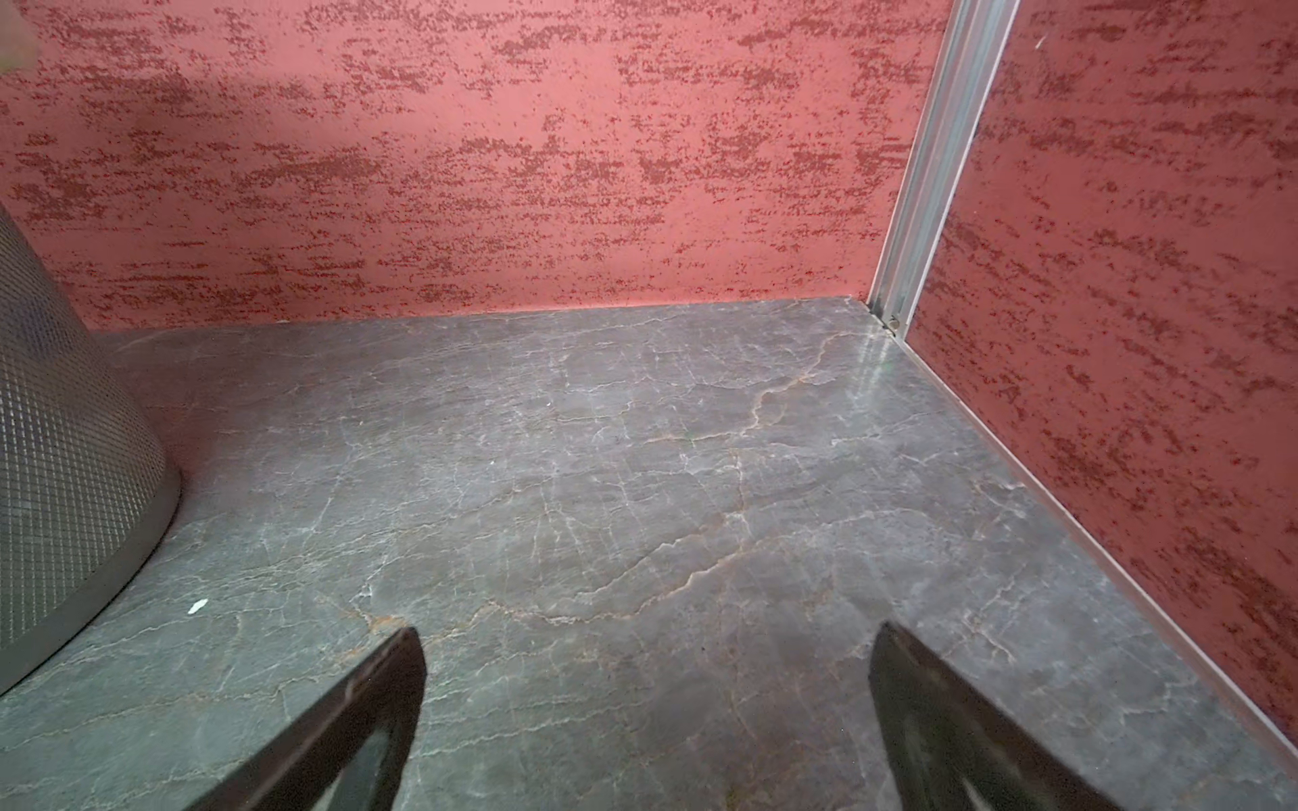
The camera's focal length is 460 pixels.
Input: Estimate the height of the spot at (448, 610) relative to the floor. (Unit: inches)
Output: It's 0.0 inches up.
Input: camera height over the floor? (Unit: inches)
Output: It's 8.2 inches up.
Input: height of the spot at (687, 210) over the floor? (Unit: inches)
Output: It's 3.0 inches up.
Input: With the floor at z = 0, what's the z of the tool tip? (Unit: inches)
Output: The tips are 4.4 inches up.
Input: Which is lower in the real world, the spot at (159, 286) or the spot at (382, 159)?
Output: It's the spot at (159, 286).
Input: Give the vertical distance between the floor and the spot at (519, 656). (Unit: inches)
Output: Its height is 0.0 inches.
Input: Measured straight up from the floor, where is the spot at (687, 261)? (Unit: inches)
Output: Its height is 1.2 inches.
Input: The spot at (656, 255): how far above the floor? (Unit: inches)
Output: It's 1.4 inches up.
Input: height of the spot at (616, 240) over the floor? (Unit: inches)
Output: Its height is 2.1 inches.
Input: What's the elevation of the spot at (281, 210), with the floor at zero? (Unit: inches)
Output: It's 3.6 inches up.
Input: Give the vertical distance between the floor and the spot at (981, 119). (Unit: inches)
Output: It's 5.8 inches up.
